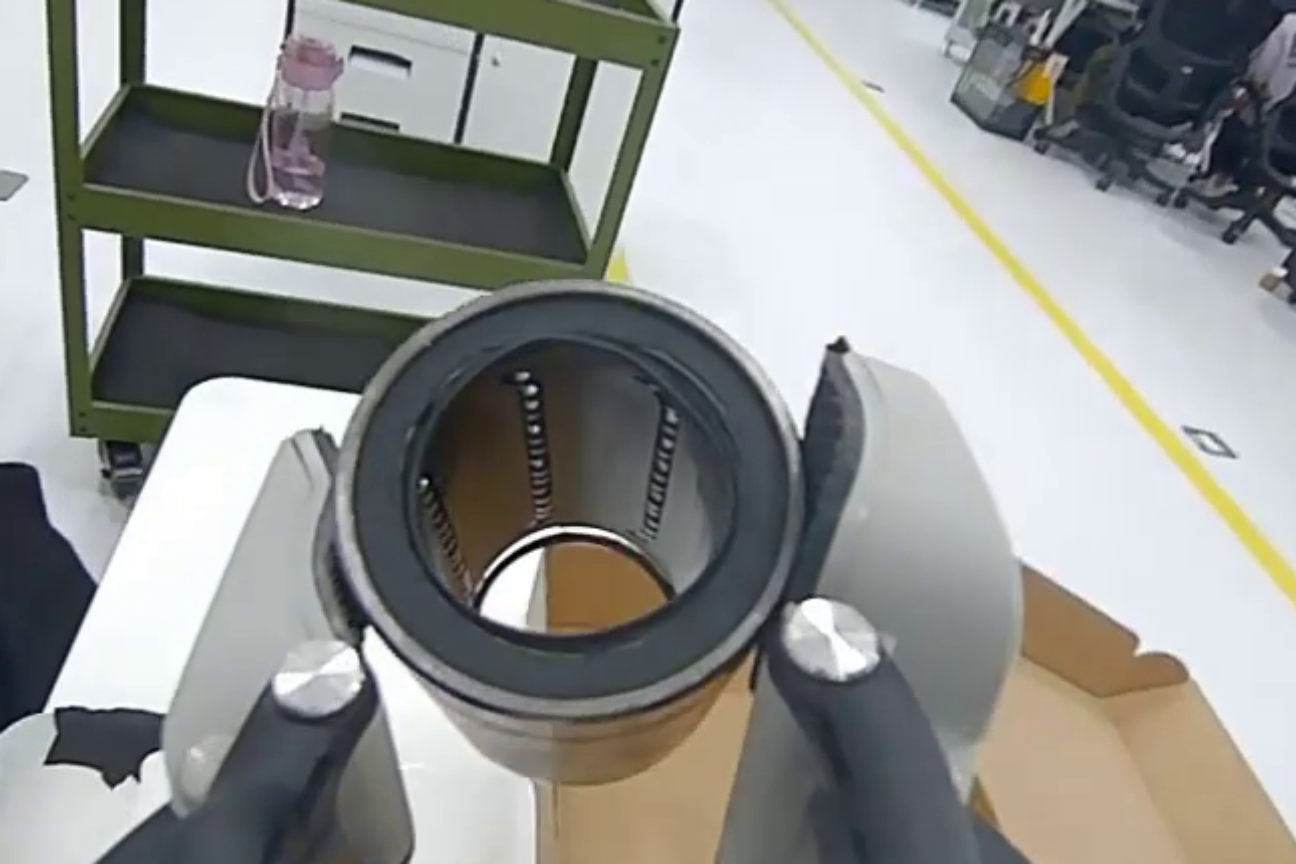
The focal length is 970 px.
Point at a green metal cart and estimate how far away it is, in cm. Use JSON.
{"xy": [163, 159], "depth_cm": 122.9}
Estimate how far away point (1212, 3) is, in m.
3.514
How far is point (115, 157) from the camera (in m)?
1.196
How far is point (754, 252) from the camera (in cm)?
240.1
